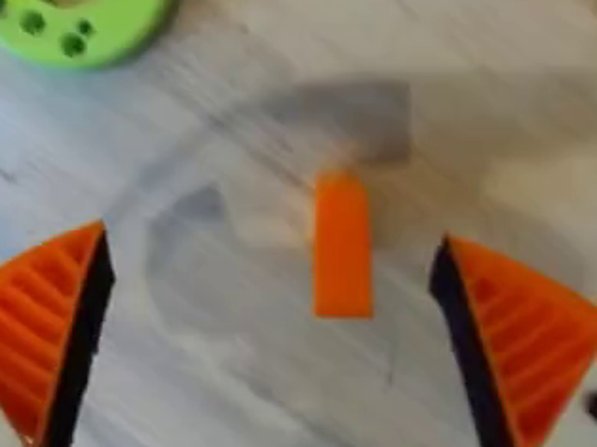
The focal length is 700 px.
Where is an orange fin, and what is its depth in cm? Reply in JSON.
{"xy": [341, 246], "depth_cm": 24.5}
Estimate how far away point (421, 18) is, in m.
0.298
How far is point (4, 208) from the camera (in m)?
0.323
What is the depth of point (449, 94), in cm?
30.3
